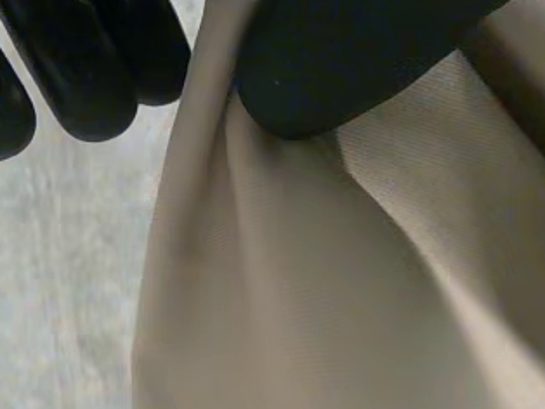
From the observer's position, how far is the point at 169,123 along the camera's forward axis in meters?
0.70

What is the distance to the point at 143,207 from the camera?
0.69m

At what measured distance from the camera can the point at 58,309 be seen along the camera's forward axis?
0.65 meters

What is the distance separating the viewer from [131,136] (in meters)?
0.68

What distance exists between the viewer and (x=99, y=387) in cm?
67.4

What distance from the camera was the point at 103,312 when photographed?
673 millimetres

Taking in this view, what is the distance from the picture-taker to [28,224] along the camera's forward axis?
637mm

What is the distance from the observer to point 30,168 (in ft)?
2.09

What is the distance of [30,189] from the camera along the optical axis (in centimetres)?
63.7
